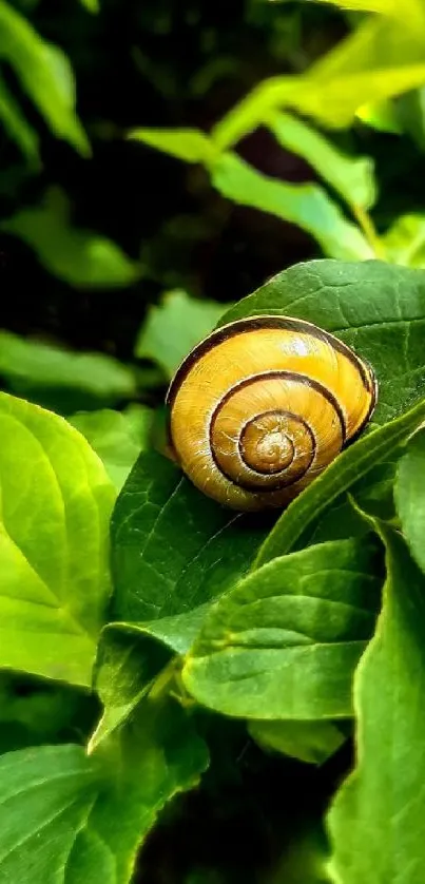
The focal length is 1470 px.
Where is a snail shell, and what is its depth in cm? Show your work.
Pixel: (266, 408)
Endpoints: (179, 463), (354, 353)
Size in the image = sqrt((354 - 179)^2 + (463 - 353)^2) = 207 px
True size ≈ 2.1 cm
Depth = focal length * true size / size in the image = 1470 * 2.1 / 207 = 14.9 cm
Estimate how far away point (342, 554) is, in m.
0.13
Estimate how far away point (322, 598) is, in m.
0.13
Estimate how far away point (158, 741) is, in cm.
14.4
